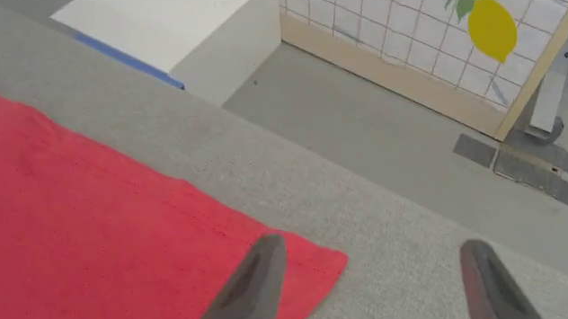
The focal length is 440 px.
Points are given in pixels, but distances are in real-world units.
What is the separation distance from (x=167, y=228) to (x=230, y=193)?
1.77 inches

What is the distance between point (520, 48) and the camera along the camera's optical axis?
636 millimetres

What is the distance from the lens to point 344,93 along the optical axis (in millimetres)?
853

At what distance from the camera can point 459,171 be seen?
0.742 meters

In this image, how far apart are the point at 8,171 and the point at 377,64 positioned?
0.642 m

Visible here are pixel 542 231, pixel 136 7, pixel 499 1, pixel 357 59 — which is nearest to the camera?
pixel 499 1

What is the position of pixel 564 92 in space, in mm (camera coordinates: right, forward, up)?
(572, 849, 142)

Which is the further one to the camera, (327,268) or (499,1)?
(499,1)

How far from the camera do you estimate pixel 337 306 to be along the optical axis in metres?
0.251

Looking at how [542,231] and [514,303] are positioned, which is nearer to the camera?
[514,303]

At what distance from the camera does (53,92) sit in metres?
0.352

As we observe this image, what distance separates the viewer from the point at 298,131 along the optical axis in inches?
31.55

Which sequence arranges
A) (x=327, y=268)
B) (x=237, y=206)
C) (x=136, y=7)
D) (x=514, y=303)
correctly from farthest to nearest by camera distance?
(x=136, y=7) → (x=237, y=206) → (x=327, y=268) → (x=514, y=303)

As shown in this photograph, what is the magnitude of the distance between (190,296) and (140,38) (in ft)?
1.806

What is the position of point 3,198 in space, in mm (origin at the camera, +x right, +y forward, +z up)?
(-167, 291, -24)

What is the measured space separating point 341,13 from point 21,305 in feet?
2.216

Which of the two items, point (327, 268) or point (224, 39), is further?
point (224, 39)

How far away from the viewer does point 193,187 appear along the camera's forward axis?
300 mm

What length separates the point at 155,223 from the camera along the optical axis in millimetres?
282

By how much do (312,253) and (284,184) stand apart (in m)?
0.057

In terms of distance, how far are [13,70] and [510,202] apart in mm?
681

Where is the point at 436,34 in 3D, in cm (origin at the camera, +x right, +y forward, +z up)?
(24.4, 70.4, 20.0)

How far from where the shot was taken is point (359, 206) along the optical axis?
0.982 feet
